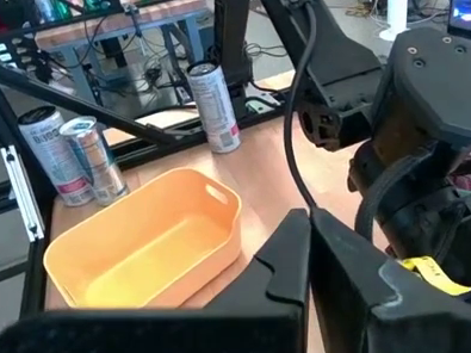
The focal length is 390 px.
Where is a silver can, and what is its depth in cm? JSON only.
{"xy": [80, 131], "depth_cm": 55.6}
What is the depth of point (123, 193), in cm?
62.3
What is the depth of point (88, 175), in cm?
59.8
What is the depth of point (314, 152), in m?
0.661
